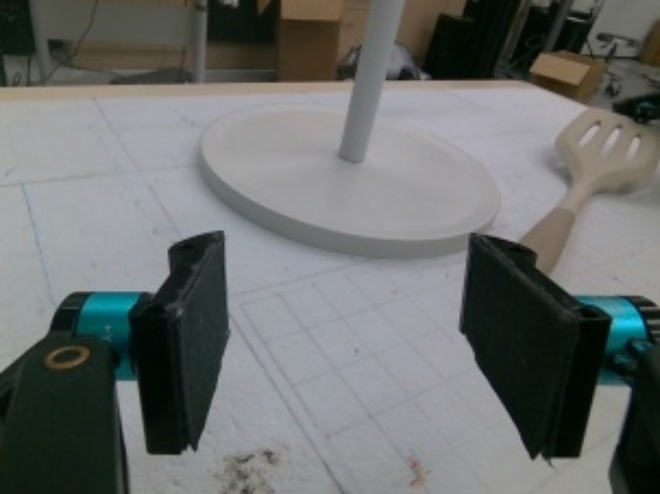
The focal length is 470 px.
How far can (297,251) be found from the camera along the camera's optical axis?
0.251 m

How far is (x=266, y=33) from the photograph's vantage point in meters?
2.469

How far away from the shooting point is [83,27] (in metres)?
1.727

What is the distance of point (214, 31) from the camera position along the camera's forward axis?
2358mm

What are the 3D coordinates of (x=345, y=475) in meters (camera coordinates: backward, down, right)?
(-0.155, 0.075, 0.005)

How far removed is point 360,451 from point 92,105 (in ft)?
1.099

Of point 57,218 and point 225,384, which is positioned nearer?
point 225,384

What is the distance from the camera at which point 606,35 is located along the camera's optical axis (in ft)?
12.341

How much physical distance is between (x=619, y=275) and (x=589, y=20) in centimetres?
393.5

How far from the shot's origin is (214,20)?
7.629 feet

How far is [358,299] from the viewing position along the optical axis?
0.750 ft

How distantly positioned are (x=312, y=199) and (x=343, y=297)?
2.92 inches

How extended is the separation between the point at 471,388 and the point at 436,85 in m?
0.483

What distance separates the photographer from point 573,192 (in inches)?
14.84

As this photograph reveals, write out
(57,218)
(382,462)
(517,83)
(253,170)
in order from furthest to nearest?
(517,83) > (253,170) > (57,218) > (382,462)

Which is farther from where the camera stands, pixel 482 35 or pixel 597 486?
pixel 482 35

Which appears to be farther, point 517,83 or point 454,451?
point 517,83

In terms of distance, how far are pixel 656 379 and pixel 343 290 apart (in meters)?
0.173

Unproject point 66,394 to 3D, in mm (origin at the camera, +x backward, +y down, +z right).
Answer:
(-59, 19, -34)

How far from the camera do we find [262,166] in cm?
30.0

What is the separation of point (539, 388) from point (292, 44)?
226.9cm

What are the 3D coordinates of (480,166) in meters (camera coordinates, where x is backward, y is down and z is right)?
(-0.371, -0.062, 0.115)

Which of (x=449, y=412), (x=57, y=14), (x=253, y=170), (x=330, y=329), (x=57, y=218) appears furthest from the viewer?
(x=57, y=14)
